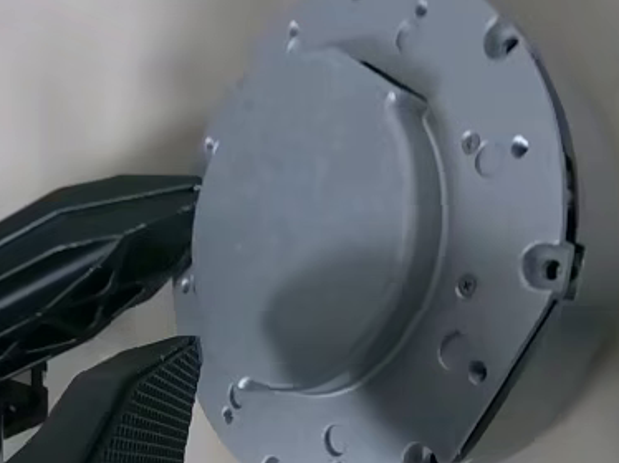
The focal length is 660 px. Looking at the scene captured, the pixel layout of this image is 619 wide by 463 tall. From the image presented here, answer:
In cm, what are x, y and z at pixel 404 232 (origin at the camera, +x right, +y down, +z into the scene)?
(1.4, 0.0, 9.8)

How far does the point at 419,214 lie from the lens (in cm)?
9.8

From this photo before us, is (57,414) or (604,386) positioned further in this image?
(604,386)

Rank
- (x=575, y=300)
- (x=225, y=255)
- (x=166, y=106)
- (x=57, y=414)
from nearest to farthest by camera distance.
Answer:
(x=57, y=414) < (x=575, y=300) < (x=225, y=255) < (x=166, y=106)

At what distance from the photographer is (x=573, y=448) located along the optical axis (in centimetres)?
11.5

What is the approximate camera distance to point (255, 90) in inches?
5.03

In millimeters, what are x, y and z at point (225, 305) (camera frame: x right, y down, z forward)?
(-16, 14, 127)

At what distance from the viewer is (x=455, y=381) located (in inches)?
3.74

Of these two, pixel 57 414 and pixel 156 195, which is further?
pixel 156 195

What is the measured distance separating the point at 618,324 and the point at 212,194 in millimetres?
80

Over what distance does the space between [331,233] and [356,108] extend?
21 mm

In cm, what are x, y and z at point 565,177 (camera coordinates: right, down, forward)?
(3.5, -0.7, 8.9)

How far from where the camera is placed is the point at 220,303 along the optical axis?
128mm

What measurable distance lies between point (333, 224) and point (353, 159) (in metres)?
0.011

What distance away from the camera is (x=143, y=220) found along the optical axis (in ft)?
0.448

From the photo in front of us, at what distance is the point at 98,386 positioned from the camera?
7.5cm

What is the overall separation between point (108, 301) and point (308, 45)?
0.220 ft

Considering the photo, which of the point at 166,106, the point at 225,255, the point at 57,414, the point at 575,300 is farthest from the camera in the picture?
the point at 166,106

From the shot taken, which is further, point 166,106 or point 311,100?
point 166,106

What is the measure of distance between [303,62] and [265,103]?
0.011 m

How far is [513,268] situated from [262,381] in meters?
0.052

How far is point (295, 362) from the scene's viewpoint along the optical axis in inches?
4.40

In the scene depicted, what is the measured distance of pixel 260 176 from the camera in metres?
0.124
